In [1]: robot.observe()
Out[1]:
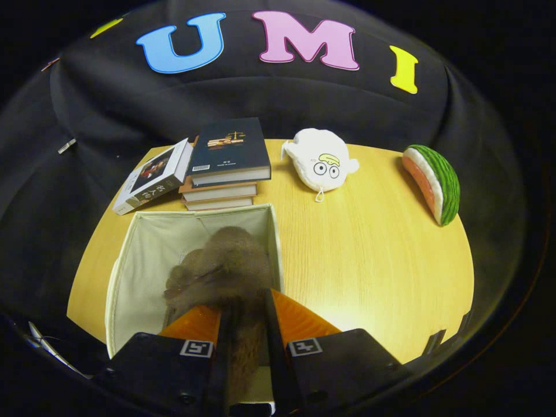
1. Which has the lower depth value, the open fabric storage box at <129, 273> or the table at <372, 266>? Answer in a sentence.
The nearer one is the open fabric storage box.
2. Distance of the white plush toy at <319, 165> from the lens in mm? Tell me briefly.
Somewhere near 417 mm.
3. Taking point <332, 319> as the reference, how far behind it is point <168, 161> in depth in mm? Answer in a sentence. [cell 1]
Point <168, 161> is farther by 132 mm.
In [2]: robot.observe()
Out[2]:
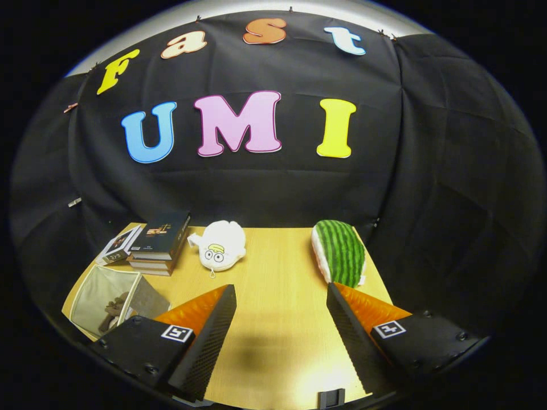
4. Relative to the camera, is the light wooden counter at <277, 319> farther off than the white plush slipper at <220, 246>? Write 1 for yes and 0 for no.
0
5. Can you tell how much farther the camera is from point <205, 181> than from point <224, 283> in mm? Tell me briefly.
318 mm more distance.
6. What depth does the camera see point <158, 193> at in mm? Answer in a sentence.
It's about 821 mm away.
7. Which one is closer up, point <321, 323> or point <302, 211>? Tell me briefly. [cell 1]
Should be point <321, 323>.
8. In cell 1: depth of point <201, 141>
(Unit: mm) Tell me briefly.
About 430 mm from the camera.
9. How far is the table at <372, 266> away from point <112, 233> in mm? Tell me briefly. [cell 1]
Close to 664 mm.
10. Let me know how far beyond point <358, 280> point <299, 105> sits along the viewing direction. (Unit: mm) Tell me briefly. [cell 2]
Roughly 266 mm farther from the camera.
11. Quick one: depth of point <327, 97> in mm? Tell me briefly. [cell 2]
Estimated at 653 mm.
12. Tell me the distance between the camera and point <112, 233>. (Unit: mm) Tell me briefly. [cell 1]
Close to 379 mm.
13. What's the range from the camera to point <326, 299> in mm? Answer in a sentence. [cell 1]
Its depth is about 304 mm.
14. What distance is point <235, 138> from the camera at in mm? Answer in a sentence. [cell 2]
I'd estimate 735 mm.
